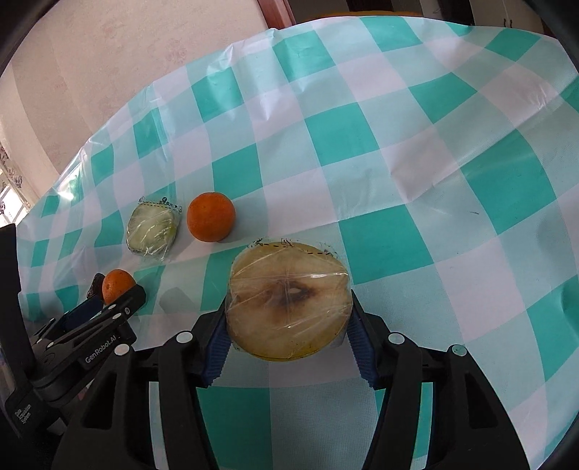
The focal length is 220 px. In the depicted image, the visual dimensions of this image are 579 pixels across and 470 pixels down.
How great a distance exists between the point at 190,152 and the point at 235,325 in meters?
0.229

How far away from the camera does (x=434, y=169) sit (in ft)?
0.444

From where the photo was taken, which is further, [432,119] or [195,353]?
[432,119]

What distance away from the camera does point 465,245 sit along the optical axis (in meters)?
0.120

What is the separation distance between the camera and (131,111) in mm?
221

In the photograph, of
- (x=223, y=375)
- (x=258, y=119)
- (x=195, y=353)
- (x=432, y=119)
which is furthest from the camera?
(x=258, y=119)

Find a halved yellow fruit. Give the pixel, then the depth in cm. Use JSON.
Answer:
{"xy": [289, 303], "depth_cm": 9.8}

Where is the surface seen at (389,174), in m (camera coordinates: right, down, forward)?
(0.084, -0.056, 0.173)

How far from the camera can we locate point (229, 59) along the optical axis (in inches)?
7.57

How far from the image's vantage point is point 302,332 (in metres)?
0.090

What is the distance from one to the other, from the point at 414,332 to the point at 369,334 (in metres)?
0.045

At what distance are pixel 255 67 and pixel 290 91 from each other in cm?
5.4

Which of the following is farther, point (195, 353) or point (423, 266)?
point (423, 266)

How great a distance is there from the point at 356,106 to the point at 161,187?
24.9 centimetres

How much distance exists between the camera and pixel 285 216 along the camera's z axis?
0.188 m

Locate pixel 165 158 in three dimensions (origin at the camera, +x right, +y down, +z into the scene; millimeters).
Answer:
(-163, -106, 244)

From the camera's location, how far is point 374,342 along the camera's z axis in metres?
0.075

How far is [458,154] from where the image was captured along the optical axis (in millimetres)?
117
